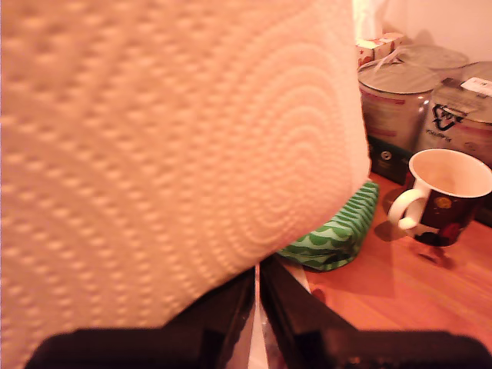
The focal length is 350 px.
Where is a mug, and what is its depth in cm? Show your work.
Position in the image: (448, 184)
Edges: (423, 242), (460, 152)
Size in the image = sqrt((460 - 423)**2 + (242 - 152)**2) = 97 px
Real size ~ 10.7 cm
Depth = focal length * real size / size in the image = 350 * 10.7 / 97 = 38.6 cm
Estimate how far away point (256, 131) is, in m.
0.076
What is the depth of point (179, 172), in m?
0.069
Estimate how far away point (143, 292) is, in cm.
7.5
